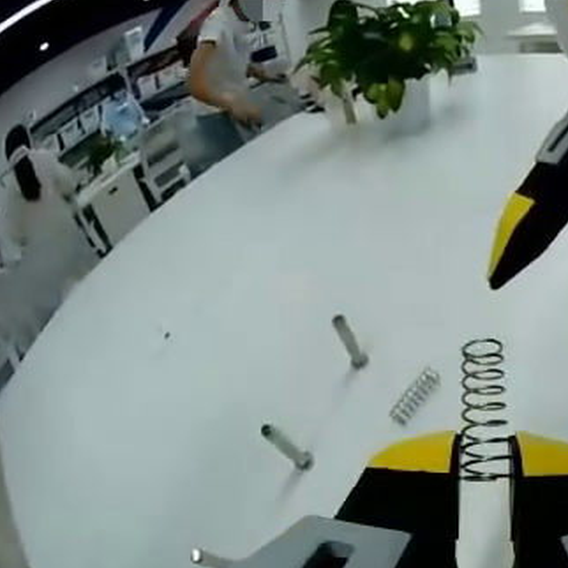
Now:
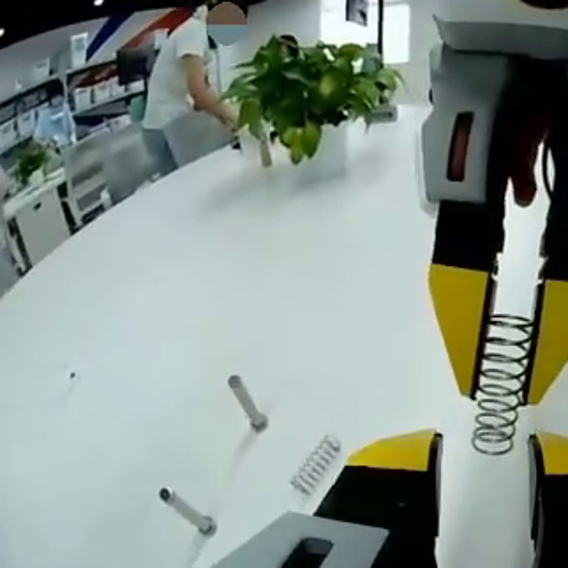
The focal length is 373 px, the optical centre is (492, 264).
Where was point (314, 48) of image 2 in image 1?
[389, 8]
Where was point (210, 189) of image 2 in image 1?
[296, 150]
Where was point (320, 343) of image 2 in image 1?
[418, 283]
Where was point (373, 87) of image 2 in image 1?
[451, 40]
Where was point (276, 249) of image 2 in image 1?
[369, 199]
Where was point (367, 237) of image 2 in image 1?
[460, 183]
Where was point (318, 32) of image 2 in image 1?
out of view
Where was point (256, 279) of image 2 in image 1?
[352, 228]
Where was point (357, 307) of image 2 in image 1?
[453, 249]
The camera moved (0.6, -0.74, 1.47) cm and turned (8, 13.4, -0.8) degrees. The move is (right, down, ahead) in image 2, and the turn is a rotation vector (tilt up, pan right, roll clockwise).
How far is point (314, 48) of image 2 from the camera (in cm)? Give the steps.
Match in image 1: (389, 8)
Lens distortion: too large to triangulate
Estimated depth: about 60.2 cm
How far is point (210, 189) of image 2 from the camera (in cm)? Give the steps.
Match in image 1: (296, 150)
Lens distortion: too large to triangulate
Estimated depth: about 71.1 cm
